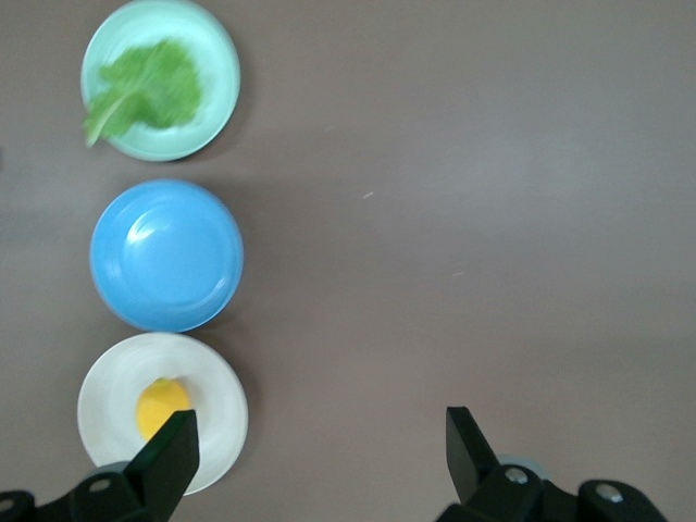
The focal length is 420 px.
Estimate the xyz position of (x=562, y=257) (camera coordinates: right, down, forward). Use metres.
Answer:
(0.281, -0.007, 0.556)

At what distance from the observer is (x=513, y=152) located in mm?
547

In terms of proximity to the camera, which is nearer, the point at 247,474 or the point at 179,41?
the point at 179,41

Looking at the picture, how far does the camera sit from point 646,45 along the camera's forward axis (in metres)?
0.53

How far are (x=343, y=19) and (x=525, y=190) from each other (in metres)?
0.33

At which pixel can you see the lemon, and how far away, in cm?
[161,406], 52.8 cm

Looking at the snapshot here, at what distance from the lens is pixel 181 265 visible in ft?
1.84

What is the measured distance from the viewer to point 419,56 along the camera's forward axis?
21.26 inches

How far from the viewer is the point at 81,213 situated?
1.851 feet

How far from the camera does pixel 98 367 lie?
553 millimetres

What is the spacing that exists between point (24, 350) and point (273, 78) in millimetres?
509

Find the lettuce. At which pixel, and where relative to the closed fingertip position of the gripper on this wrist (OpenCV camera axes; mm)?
(153, 82), offset (-230, -281, 347)

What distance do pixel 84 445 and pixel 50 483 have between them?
76 millimetres

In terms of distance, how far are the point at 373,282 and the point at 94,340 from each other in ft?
1.29

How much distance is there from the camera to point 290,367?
0.57m

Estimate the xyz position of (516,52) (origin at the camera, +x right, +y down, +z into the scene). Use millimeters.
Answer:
(213, -271, 537)

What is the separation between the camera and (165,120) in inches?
20.88

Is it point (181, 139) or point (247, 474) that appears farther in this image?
point (247, 474)
